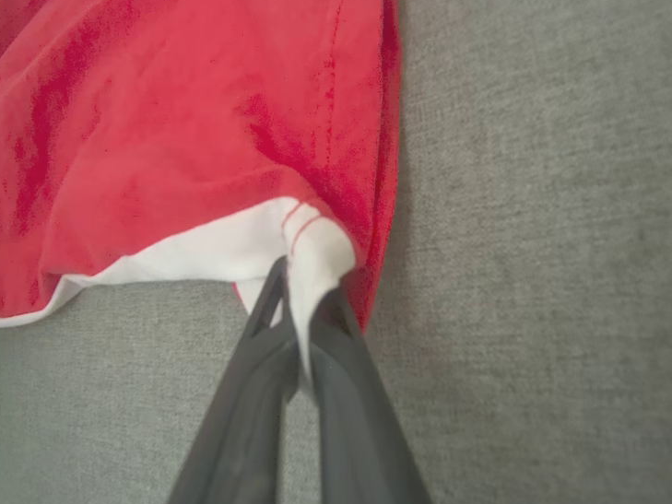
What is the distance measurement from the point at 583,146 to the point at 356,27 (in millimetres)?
69

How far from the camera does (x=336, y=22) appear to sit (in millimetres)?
127

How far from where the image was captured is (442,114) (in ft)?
0.425

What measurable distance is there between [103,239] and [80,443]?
0.305 ft

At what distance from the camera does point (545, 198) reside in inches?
4.22

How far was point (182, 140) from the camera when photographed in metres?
0.171

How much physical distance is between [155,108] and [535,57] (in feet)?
0.492

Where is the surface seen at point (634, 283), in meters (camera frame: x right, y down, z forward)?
(0.061, 0.006, 0.093)

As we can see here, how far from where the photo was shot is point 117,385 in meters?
0.188

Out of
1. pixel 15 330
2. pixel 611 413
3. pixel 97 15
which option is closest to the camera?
pixel 611 413

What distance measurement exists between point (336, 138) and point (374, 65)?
2.6cm

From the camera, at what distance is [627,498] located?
0.084 meters

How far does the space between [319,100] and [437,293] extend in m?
0.064

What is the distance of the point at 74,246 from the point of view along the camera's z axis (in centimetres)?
19.6

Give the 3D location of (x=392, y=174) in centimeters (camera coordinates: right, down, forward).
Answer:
(1.7, -2.3, 13.3)

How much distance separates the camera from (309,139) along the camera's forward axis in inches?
5.12

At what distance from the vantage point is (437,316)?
4.50 inches

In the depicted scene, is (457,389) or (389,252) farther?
(389,252)

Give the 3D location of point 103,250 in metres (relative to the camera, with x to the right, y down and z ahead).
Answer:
(-0.099, -0.001, 0.187)

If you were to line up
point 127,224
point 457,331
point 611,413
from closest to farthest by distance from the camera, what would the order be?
point 611,413 → point 457,331 → point 127,224

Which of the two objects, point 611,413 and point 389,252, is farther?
point 389,252

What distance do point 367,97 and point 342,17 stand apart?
0.075 feet

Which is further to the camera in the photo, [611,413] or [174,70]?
[174,70]
